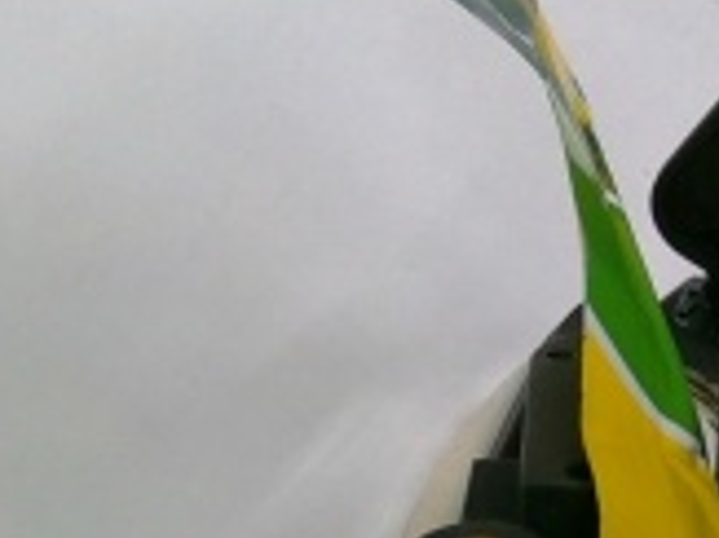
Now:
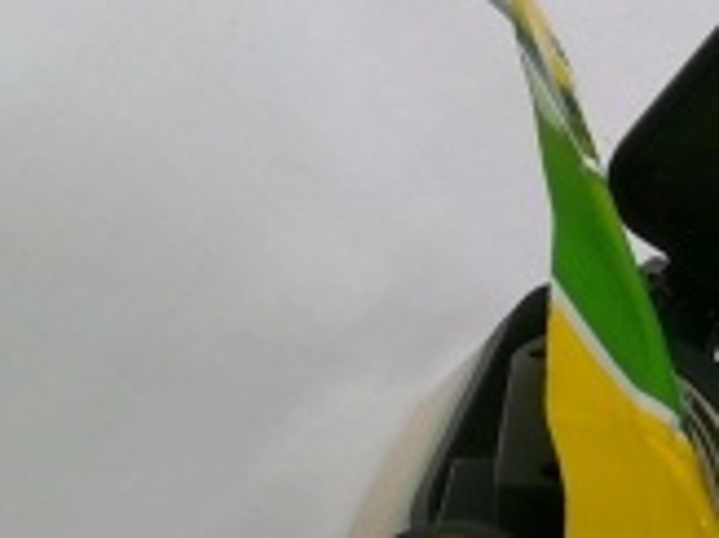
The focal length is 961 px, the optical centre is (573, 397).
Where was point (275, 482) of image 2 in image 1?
[330, 487]
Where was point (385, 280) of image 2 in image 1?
[435, 299]
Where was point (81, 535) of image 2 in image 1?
[150, 532]
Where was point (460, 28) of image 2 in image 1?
[508, 66]
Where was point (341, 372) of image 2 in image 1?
[393, 385]
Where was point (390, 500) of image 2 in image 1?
[437, 507]
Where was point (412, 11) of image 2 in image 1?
[462, 49]
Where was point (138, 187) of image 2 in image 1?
[208, 210]
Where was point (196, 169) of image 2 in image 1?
[261, 194]
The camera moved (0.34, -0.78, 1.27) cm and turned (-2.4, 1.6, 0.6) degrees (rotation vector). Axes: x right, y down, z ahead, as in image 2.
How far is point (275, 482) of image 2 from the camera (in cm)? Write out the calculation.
Same point in image 1: (330, 487)
Lens distortion: small
With the camera's turn undone = (330, 487) rotated by (2.4, -1.6, -0.6) degrees = (303, 450)
Disparity in y = 450 - 482 = -32 px
Pixels from centre = 450 - 397 = 53 px
Depth = (focal length · move down - pixels from centre · move ahead) / disparity = (961 · (-0.78) - 53 · 1.27) / (-32) = (-749.58 - 67.31) / (-32) = -816.89 / (-32) = 25.5 cm
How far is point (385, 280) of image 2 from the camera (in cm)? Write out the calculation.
Same point in image 1: (435, 299)
Lens distortion: small
With the camera's turn undone = (435, 299) rotated by (2.4, -1.6, -0.6) degrees = (405, 259)
Disparity in y = 259 - 280 = -21 px
Pixels from centre = 259 - 397 = -138 px
Depth = (focal length · move down - pixels from centre · move ahead) / disparity = (961 · (-0.78) - (-138) · 1.27) / (-21) = (-749.58 - (-175.26)) / (-21) = -574.32 / (-21) = 27.3 cm
